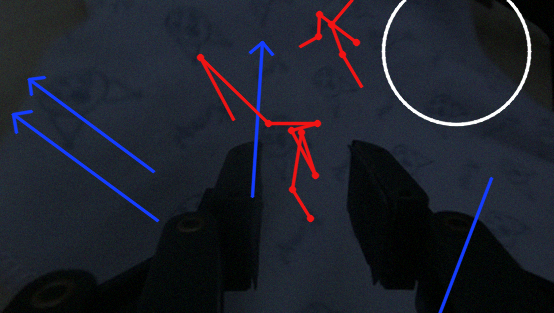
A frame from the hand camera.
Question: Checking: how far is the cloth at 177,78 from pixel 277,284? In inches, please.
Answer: 3.7 in

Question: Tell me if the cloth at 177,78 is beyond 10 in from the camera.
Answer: nope

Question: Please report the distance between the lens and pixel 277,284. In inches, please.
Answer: 4.8 in

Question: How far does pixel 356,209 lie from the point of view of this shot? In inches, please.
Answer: 3.7 in

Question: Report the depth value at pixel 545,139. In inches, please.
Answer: 8.5 in

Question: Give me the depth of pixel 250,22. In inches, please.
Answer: 7.2 in

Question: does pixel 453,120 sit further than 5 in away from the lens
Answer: yep

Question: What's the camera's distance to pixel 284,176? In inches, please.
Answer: 5.9 in

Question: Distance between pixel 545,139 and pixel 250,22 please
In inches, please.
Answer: 7.8 in

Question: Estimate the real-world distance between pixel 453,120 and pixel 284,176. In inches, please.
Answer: 5.0 in

